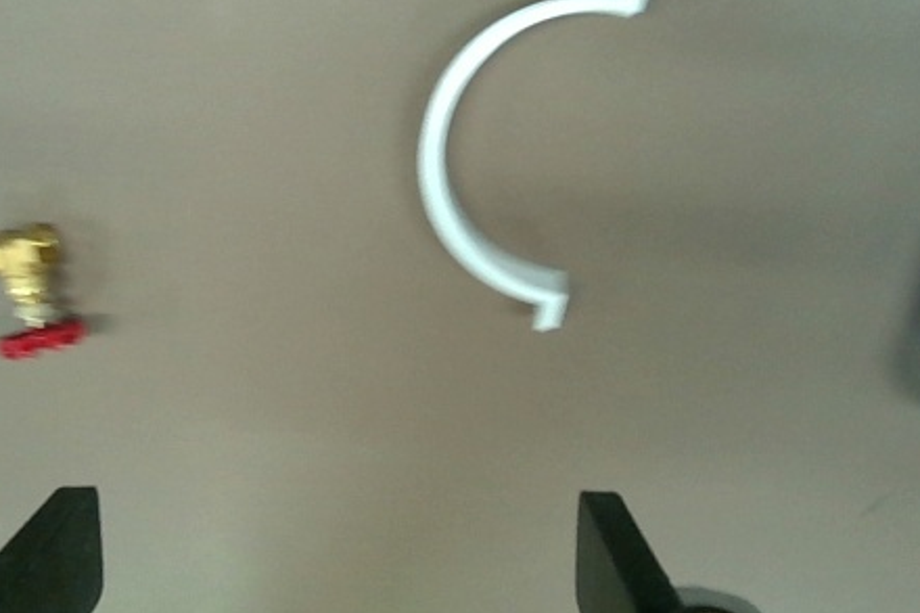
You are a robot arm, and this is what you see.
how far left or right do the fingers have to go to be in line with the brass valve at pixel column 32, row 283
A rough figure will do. Best guess: 0.20 m left.
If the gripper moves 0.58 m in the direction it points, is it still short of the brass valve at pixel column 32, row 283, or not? nope
